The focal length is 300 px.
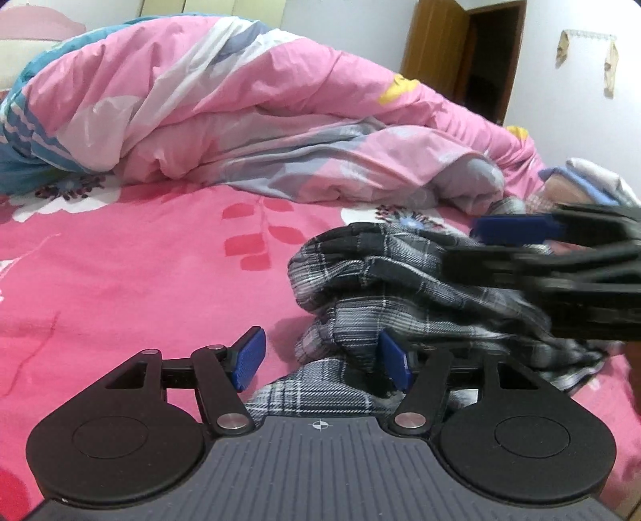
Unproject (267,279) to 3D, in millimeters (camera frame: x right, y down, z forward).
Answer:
(-49, 15, 266)

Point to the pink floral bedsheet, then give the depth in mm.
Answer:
(140,273), 226 mm

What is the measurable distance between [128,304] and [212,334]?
7.2cm

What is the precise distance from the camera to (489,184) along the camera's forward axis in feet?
1.63

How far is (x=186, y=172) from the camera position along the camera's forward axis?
0.40 metres

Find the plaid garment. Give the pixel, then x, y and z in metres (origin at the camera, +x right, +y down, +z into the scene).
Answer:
(401,281), at (0.037, 0.008, 0.136)

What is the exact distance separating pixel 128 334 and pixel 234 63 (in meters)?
0.36

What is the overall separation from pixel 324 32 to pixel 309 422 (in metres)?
2.63

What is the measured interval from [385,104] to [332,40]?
2.10 metres

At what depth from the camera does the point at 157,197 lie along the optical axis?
0.37 metres

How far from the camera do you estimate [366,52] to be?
2.01 meters

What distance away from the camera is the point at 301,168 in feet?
1.45

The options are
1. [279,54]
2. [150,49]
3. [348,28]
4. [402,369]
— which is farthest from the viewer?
[348,28]

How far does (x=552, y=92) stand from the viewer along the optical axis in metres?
1.22

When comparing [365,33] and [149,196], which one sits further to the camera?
[365,33]

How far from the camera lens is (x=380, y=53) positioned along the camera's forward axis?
2022mm

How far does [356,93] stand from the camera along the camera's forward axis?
1.462 ft

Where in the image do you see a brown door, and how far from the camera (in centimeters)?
(441, 48), 187.9 centimeters

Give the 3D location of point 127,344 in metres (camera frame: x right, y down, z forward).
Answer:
(-0.124, 0.052, 0.157)

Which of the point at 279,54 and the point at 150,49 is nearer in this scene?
the point at 150,49

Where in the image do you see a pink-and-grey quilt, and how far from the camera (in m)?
(240, 112), 0.387 m
